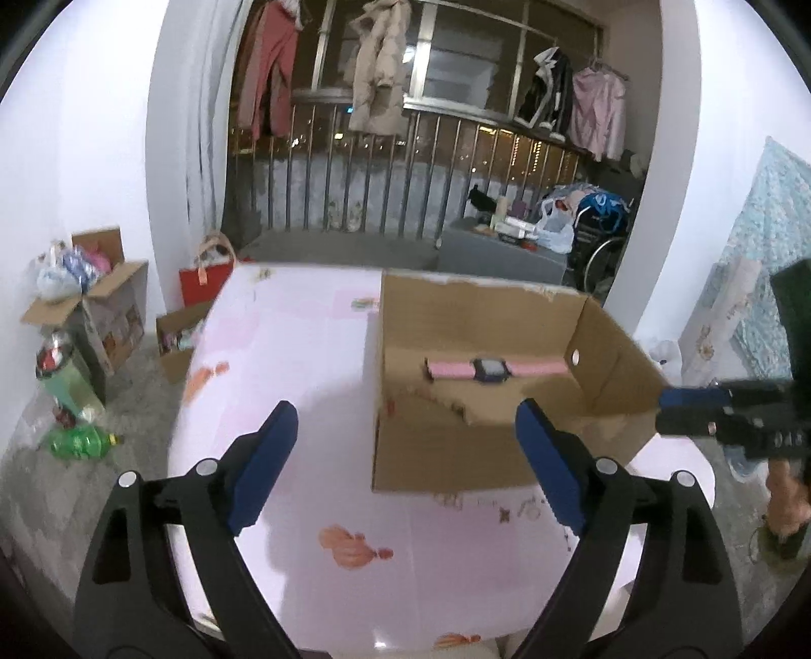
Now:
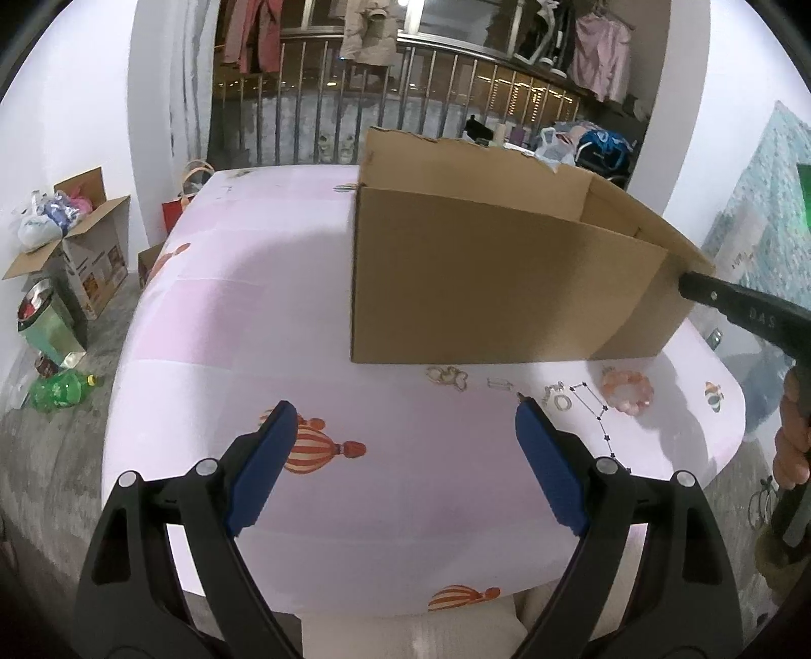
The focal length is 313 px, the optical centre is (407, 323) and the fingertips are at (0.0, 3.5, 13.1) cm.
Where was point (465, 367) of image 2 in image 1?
[465, 493]
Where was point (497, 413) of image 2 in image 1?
[486, 525]
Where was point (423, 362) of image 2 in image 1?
[431, 491]
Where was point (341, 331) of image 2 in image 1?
[362, 467]
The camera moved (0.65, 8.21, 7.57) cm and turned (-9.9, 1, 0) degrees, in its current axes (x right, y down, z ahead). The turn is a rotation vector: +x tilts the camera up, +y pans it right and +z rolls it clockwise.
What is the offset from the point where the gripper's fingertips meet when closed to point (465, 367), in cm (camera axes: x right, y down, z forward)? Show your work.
Match in image 1: (465, 493)
Lens distortion: too large to triangulate
Depth by eye: about 21.2 cm
Right of the camera = (x - centre x) * depth / focal length = (465 - 407) * 21.2 / 313 = 3.9 cm
Down from the camera = (y - centre y) * depth / focal length = (367 - 323) * 21.2 / 313 = 3.0 cm
From the fingertips = (right, down, depth) - fingertips = (3.9, 3.0, 21.2) - (0.0, 3.5, 13.1) = (3.9, -0.5, 8.1) cm
Between the fingers? no
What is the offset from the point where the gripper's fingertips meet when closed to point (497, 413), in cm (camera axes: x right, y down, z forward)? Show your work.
Match in image 1: (486, 525)
Lens distortion: too large to triangulate
Depth by eye: about 18.7 cm
Right of the camera: about 5.7 cm
Down from the camera: about 5.7 cm
From the fingertips = (right, down, depth) - fingertips = (5.7, 5.7, 18.7) - (0.0, 3.5, 13.1) = (5.7, 2.2, 5.6) cm
Between the fingers? no
